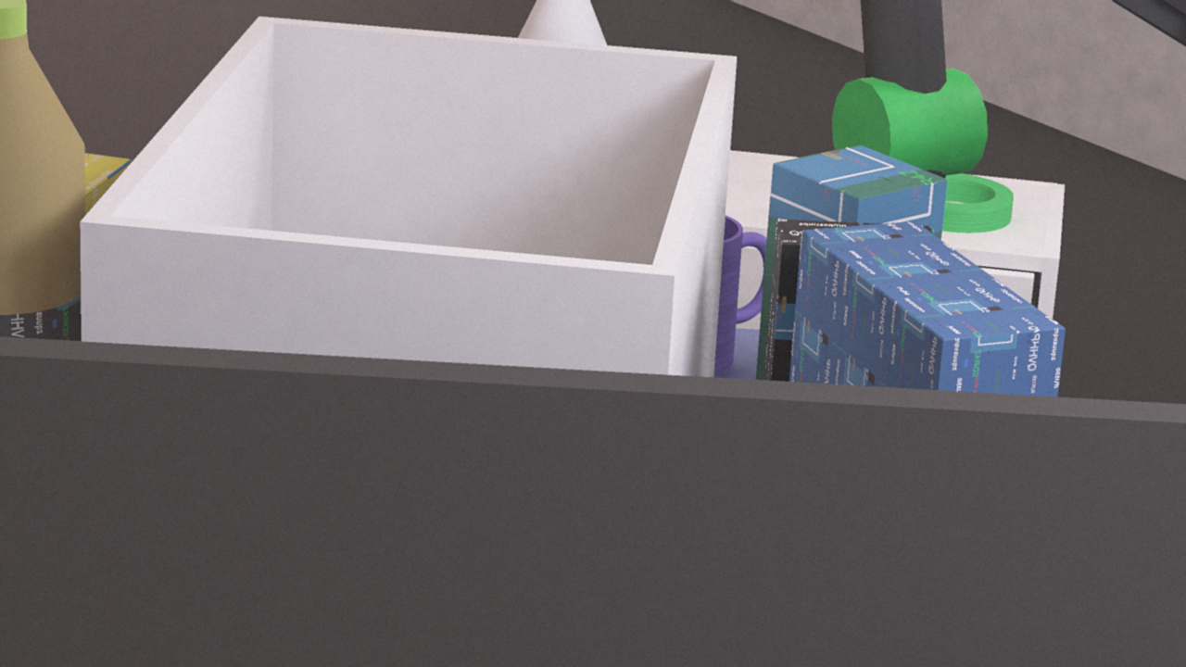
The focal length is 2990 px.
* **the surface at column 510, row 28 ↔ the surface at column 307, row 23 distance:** 4.12 meters
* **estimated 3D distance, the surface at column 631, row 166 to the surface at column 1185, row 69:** 3.53 meters
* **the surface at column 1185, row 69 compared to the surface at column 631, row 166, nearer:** The surface at column 631, row 166
